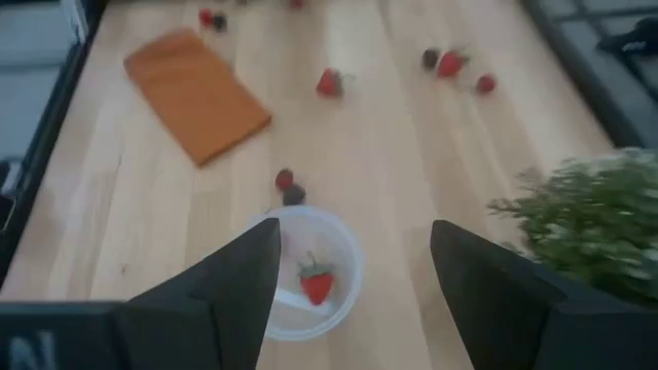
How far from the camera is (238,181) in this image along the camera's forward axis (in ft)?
1.311

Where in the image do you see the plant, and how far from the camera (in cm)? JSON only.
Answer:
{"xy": [596, 220], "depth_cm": 18.6}

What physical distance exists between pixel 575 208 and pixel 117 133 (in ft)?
1.633

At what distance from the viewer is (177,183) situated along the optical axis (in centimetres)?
39.9

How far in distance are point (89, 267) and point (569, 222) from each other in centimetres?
42.8

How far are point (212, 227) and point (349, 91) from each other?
25.7 centimetres

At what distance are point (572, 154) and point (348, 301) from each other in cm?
34.9

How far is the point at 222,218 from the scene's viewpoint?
0.376m

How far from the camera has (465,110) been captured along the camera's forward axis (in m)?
0.448

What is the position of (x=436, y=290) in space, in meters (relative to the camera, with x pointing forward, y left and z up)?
(0.332, -0.107, -0.106)

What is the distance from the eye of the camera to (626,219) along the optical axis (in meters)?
0.172

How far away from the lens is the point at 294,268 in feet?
1.121

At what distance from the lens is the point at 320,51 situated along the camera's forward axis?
20.21 inches

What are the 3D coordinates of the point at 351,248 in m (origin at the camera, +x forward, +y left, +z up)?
(0.276, -0.018, -0.053)

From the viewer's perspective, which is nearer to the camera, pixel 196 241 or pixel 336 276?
pixel 336 276

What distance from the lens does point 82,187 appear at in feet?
1.309

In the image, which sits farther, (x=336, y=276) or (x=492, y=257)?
(x=336, y=276)

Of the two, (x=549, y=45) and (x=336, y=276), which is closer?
(x=336, y=276)
